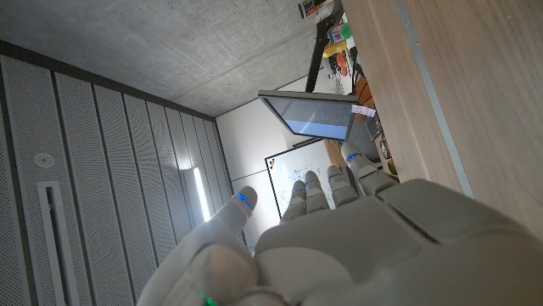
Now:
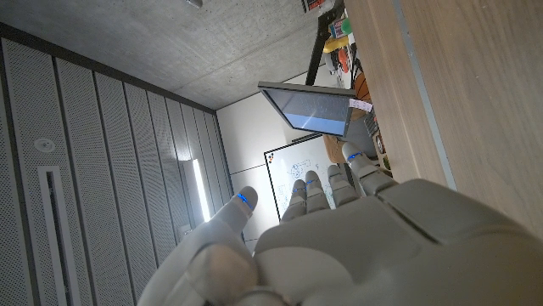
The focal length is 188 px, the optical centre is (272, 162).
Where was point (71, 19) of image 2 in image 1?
[70, 33]
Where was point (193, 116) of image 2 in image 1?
[192, 125]
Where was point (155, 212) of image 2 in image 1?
[157, 223]
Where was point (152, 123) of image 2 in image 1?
[152, 133]
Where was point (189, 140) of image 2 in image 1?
[189, 148]
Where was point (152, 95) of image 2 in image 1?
[151, 105]
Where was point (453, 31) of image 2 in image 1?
[471, 42]
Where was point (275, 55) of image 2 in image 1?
[273, 61]
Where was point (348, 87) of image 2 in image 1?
[348, 91]
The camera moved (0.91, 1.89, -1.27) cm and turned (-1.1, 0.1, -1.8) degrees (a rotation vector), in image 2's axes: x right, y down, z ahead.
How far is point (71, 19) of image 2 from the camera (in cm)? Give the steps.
Same point in image 1: (70, 33)
Lens distortion: small, but non-square pixels can throw off triangulation
Depth by eye ≈ 104.2 cm
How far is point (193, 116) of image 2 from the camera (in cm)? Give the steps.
Same point in image 1: (192, 125)
Lens distortion: small
With the camera's turn undone = (192, 125) rotated by (1.1, -0.1, 1.8) degrees = (193, 119)
Disparity in y = 119 − 116 = 3 px, too small to triangulate
Depth by eye ≈ 221.7 cm
